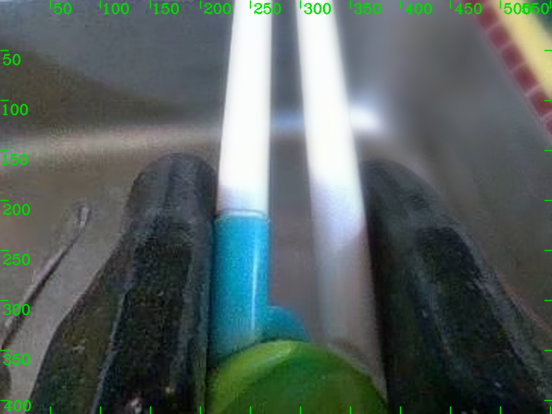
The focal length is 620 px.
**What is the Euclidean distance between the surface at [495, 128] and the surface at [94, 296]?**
339 mm

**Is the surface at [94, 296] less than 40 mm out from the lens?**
no

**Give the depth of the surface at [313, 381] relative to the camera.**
72 mm

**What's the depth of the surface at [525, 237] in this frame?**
344 mm

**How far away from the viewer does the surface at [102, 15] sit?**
401 mm

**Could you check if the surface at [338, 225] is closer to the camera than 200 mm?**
yes

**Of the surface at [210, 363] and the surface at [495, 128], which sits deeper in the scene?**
the surface at [495, 128]

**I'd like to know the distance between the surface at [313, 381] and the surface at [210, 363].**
12 mm

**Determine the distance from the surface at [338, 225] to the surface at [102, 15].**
364 mm

